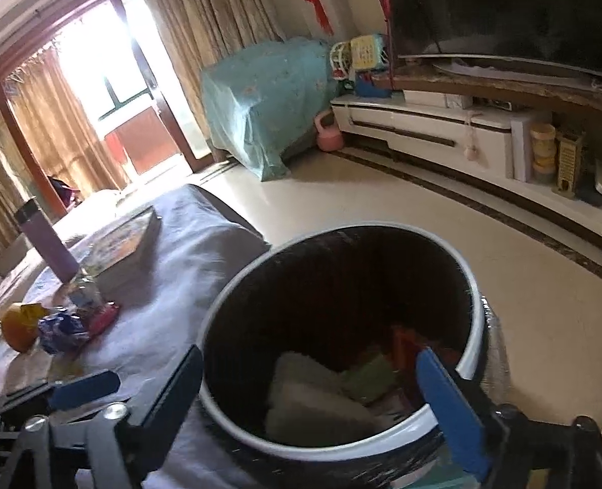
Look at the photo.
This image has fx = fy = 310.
Along the camera's viewing axis, the surface at x=221, y=175 is 2.2m out.
The distance of the surface at x=273, y=191 from the surface at x=410, y=178 is about 0.7m.
The camera sees the surface at x=265, y=192 at a depth of 1.7m.
